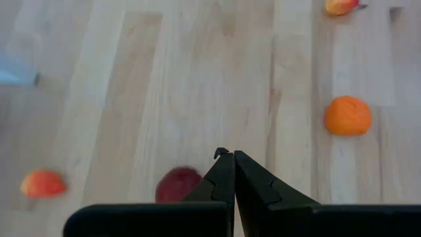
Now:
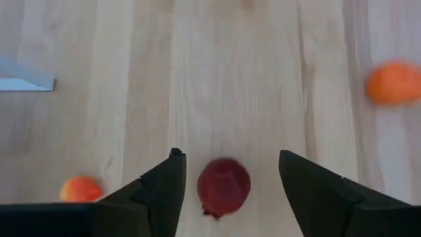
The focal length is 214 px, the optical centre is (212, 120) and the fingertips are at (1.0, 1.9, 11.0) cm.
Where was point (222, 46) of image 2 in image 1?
[200, 65]
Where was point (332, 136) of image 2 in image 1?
[291, 157]
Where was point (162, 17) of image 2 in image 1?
[149, 32]
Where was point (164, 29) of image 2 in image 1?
[149, 44]
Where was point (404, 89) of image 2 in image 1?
[353, 121]
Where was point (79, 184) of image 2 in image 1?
[43, 178]
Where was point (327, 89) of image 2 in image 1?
[290, 114]
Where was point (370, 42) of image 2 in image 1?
[332, 78]
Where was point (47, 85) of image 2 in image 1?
[28, 79]
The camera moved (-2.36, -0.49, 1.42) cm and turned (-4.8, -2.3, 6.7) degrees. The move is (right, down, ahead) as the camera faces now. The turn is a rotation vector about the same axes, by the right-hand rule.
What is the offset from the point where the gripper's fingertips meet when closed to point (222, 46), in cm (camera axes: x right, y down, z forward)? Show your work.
In image 1: (200, 65)
Lens distortion: small
Corrected for the turn = (200, 65) rotated by (4.8, 2.3, -6.7) degrees = (201, 47)
Disparity in x = 201 - 222 = -21 px
Pixels from centre = 201 - 212 = -11 px
Depth = (focal length * move right - pixels from centre * move ahead) / disparity = (214 * (-2.36) - (-11) * 1.42) / (-21) = (-505.04 - (-15.62)) / (-21) = -489.42 / (-21) = 23.3 cm
Right of the camera = (x - centre x) * depth / focal length = (222 - 212) * 23.3 / 214 = 1.1 cm
Down from the camera = (y - centre y) * depth / focal length = (46 - 120) * 23.3 / 214 = -8.1 cm
From the fingertips = (right, down, depth) - fingertips = (1.1, -8.1, 23.3) - (1.0, 1.9, 11.0) = (0.1, -10.0, 12.3) cm
Would the fingertips close on that exact spot? no
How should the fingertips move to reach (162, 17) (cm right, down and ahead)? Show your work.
In image 1: (149, 32)
Lens distortion: small
Corrected for the turn = (149, 32) rotated by (4.8, 2.3, -6.7) degrees = (145, 19)
Disparity in x = 145 - 162 = -17 px
Pixels from centre = 145 - 212 = -67 px
Depth = (focal length * move right - pixels from centre * move ahead) / disparity = (214 * (-2.36) - (-67) * 1.42) / (-17) = (-505.04 - (-95.14)) / (-17) = -409.9 / (-17) = 24.1 cm
Right of the camera = (x - centre x) * depth / focal length = (162 - 212) * 24.1 / 214 = -5.6 cm
Down from the camera = (y - centre y) * depth / focal length = (17 - 120) * 24.1 / 214 = -11.6 cm
From the fingertips = (right, down, depth) - fingertips = (-5.6, -11.6, 24.1) - (1.0, 1.9, 11.0) = (-6.6, -13.5, 13.1) cm
Would the fingertips close on that exact spot? no
